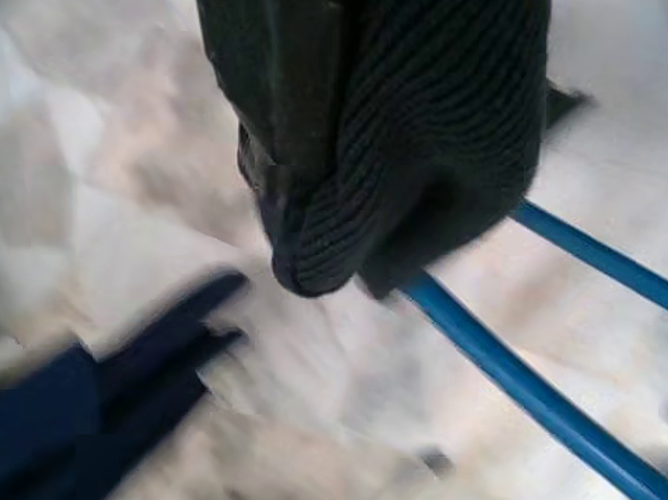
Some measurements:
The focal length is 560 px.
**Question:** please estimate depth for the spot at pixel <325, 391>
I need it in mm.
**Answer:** Looks like 917mm.

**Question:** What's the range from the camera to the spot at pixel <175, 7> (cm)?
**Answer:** Looks like 81.4cm.

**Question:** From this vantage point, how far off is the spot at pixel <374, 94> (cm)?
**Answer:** Depth: 6.3cm.

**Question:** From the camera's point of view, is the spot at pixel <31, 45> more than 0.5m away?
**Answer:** Yep.

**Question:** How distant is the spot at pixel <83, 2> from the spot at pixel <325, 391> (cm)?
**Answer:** It comes to 74.4cm.

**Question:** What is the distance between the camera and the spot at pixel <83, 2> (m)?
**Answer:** 0.865m from the camera.

